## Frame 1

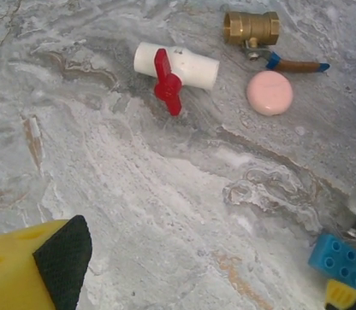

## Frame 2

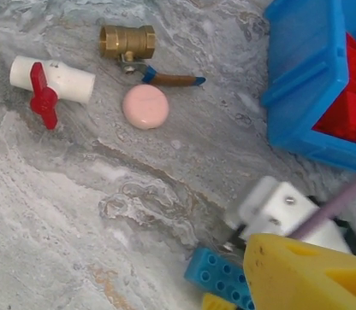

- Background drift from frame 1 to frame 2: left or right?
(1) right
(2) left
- (2) left
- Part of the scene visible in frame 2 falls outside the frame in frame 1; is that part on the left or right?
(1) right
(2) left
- (1) right
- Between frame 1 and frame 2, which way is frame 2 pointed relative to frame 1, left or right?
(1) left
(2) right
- (2) right
